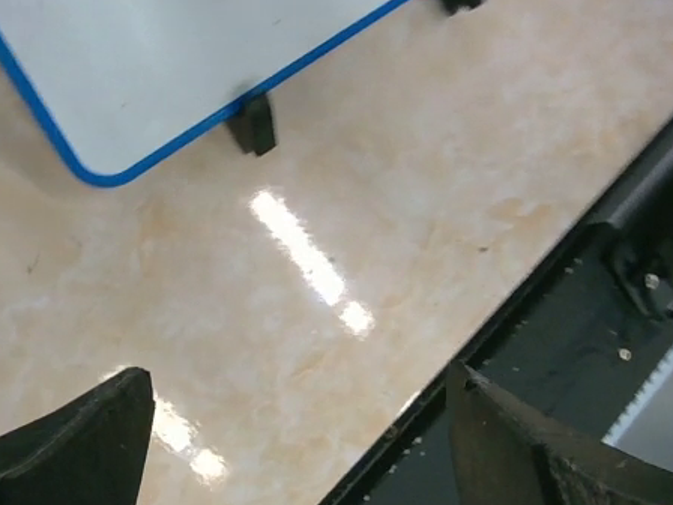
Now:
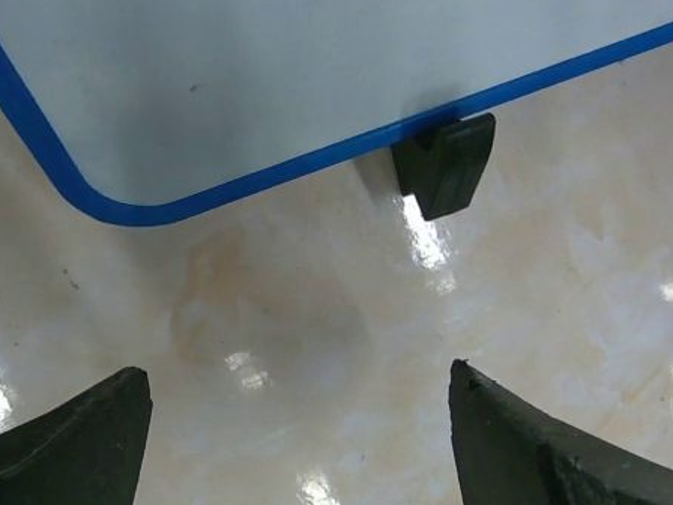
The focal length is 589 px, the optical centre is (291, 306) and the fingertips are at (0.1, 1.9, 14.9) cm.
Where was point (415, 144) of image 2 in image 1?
[237, 117]
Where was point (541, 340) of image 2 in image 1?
[355, 220]
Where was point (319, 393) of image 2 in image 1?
[235, 281]
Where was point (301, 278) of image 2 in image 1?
[203, 212]
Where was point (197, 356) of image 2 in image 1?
[157, 273]
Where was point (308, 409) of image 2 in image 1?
[232, 292]
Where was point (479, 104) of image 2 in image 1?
[263, 89]
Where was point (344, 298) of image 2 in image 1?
[231, 218]
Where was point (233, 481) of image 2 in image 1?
[201, 351]
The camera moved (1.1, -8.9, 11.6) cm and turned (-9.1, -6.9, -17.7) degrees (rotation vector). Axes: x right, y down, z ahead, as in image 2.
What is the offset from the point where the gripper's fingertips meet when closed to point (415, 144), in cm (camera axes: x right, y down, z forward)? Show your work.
Match in image 1: (237, 117)
Lens distortion: small
Corrected for the turn = (237, 117) rotated by (9.1, 6.9, 17.7) degrees = (385, 11)
Disparity in y = 11 - 144 = -133 px
Pixels from centre = 11 - 306 = -295 px
Depth = (focal length * move down - pixels from centre * move ahead) / disparity = (589 * (-8.9) - (-295) * 11.6) / (-133) = (-5242.1 - (-3422)) / (-133) = -1820.1 / (-133) = 13.7 cm
Right of the camera = (x - centre x) * depth / focal length = (415 - 291) * 13.7 / 589 = 2.9 cm
Down from the camera = (y - centre y) * depth / focal length = (144 - 306) * 13.7 / 589 = -3.8 cm
From the fingertips = (right, down, depth) - fingertips = (2.9, -3.8, 13.7) - (0.1, 1.9, 14.9) = (2.8, -5.7, -1.2) cm
Between the fingers? no
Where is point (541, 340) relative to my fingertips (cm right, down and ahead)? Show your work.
Match in image 1: (355, 220)
Lens distortion: small
Corrected for the turn = (355, 220) rotated by (9.1, 6.9, 17.7) degrees = (470, 156)
Disparity in y = 156 - 340 = -184 px
Pixels from centre = 156 - 306 = -150 px
Depth = (focal length * move down - pixels from centre * move ahead) / disparity = (589 * (-8.9) - (-150) * 11.6) / (-184) = (-5242.1 - (-1740)) / (-184) = -3502.1 / (-184) = 19.0 cm
Right of the camera = (x - centre x) * depth / focal length = (541 - 291) * 19.0 / 589 = 8.1 cm
Down from the camera = (y - centre y) * depth / focal length = (340 - 306) * 19.0 / 589 = 1.1 cm
From the fingertips = (right, down, depth) - fingertips = (8.1, 1.1, 19.0) - (0.1, 1.9, 14.9) = (8.0, -0.8, 4.1) cm
Between the fingers? no
